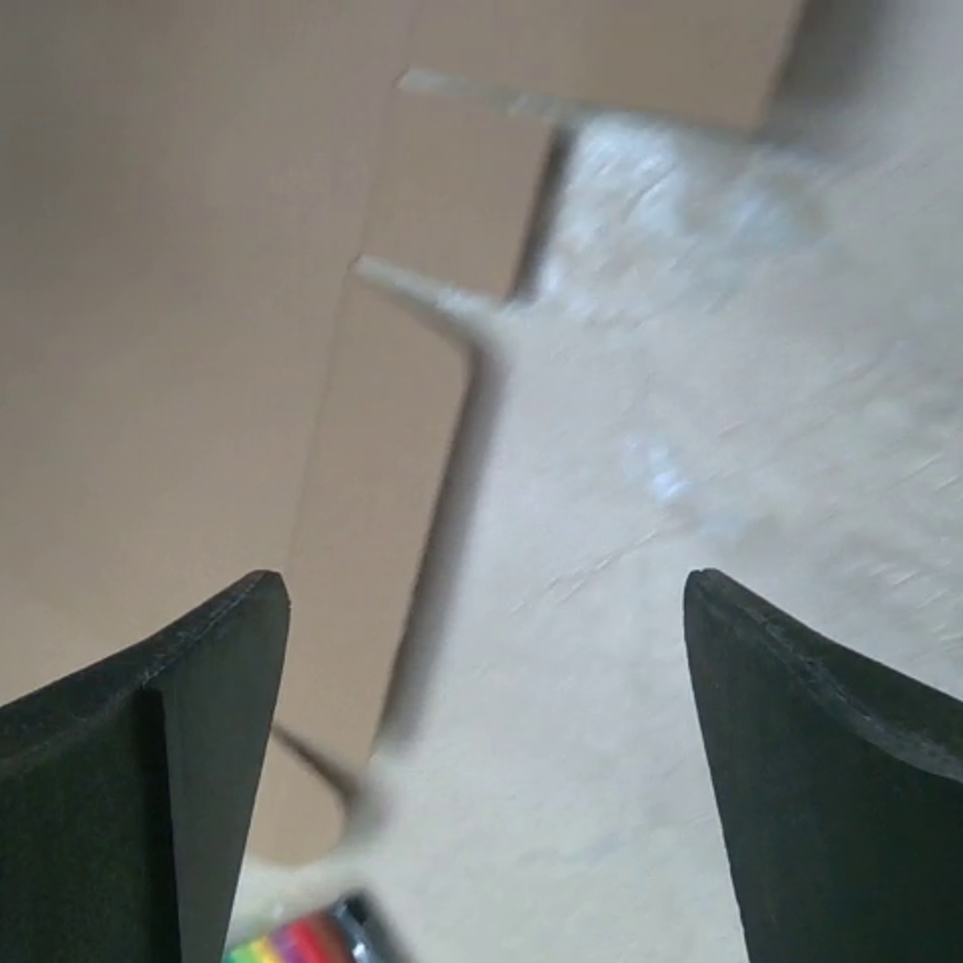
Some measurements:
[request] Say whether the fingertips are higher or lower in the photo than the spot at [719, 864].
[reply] higher
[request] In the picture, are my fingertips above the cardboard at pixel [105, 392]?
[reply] no
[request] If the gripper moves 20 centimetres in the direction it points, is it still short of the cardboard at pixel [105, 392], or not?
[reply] no
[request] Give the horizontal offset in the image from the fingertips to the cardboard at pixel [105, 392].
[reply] 0.153 metres to the left
